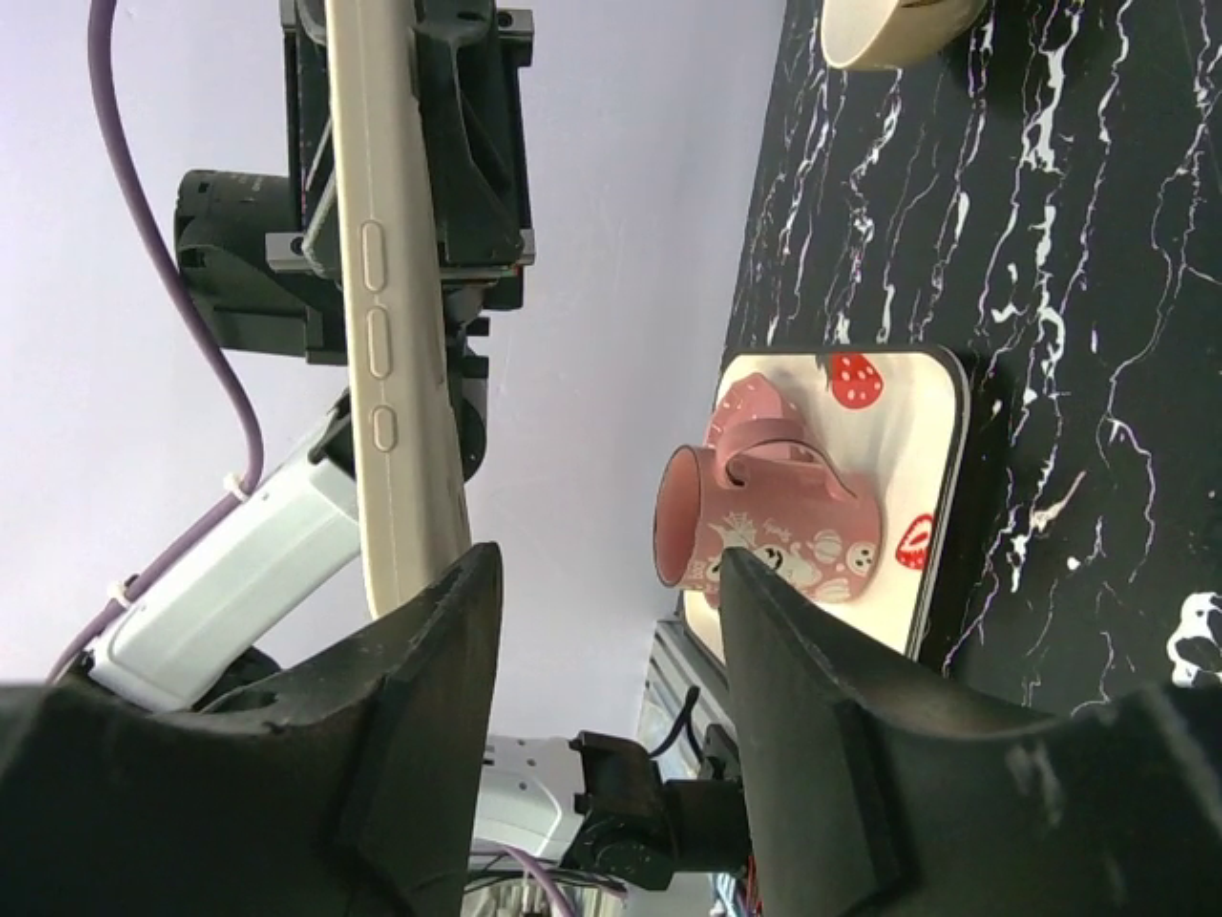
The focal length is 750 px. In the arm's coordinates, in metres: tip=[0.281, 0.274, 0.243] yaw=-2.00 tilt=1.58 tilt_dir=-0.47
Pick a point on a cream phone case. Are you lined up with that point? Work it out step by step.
Cream phone case: at (409, 472)
Where the gripper would land if lowered straight down: right of the picture
Error right in the picture ≈ 0.023 m, ignoring height (the point only appears left of the landing spot because of the viewpoint)
Error up in the picture ≈ -0.005 m
Picture right, in the arm's axes = (cos(yaw), sin(yaw)) = (cos(-2.00), sin(-2.00)) = (-0.416, -0.909)
Picture up, in the arm's axes = (-sin(yaw), cos(yaw)) = (0.909, -0.416)
Move = error right × picture right + error up × picture up = 0.023 × (-0.416, -0.909) + (-0.005) × (0.909, -0.416) = (-0.014, -0.019) m
New position = tip + move = (0.281, 0.274) + (-0.014, -0.019) = (0.267, 0.255) m
Length of the move = √((-0.014)² + (-0.019)²) = 0.024 m
Lined up (within 0.02 m)? 0.024 ≥ 0.02, so no
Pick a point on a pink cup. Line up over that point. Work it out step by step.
Pink cup: at (808, 516)
Where the gripper would land if lowered straight down: right of the picture
Error right in the picture ≈ -0.176 m
Error up in the picture ≈ 0.180 m
Picture right, in the arm's axes = (cos(yaw), sin(yaw)) = (cos(-2.00), sin(-2.00)) = (-0.416, -0.909)
Picture up, in the arm's axes = (-sin(yaw), cos(yaw)) = (0.909, -0.416)
Move = error right × picture right + error up × picture up = -0.176 × (-0.416, -0.909) + 0.180 × (0.909, -0.416) = (0.237, 0.085) m
New position = tip + move = (0.281, 0.274) + (0.237, 0.085) = (0.518, 0.359) m
Length of the move = √(0.237² + 0.085²) = 0.252 m
Lined up before moving (within 0.02 m)? 0.252 ≥ 0.02, so no
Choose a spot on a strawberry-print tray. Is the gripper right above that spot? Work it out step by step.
Strawberry-print tray: at (884, 411)
Where the gripper would land if lowered straight down: right of the picture
Error right in the picture ≈ -0.144 m
Error up in the picture ≈ 0.247 m
Picture right, in the arm's axes = (cos(yaw), sin(yaw)) = (cos(-2.00), sin(-2.00)) = (-0.416, -0.909)
Picture up, in the arm's axes = (-sin(yaw), cos(yaw)) = (0.909, -0.416)
Move = error right × picture right + error up × picture up = -0.144 × (-0.416, -0.909) + 0.247 × (0.909, -0.416) = (0.284, 0.028) m
New position = tip + move = (0.281, 0.274) + (0.284, 0.028) = (0.565, 0.302) m
Length of the move = √(0.284² + 0.028²) = 0.285 m
Lined up (within 0.02 m)? 0.285 ≥ 0.02, so no
